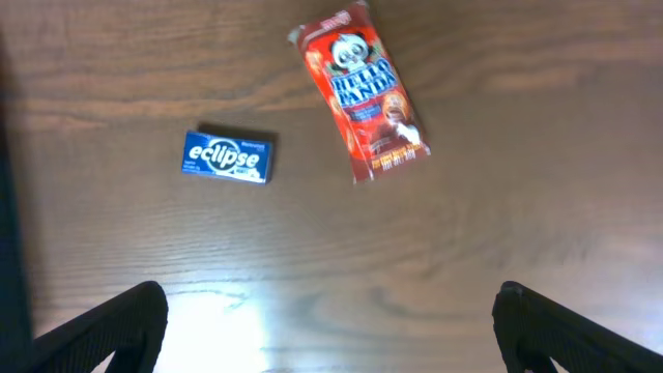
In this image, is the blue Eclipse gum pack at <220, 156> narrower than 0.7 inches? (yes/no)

no

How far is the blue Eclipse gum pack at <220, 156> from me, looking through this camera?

29.9 centimeters

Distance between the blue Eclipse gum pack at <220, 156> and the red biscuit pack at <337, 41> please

14.1 centimeters

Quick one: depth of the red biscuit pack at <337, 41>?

27.6 centimeters

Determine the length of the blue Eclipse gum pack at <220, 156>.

7.7 centimeters

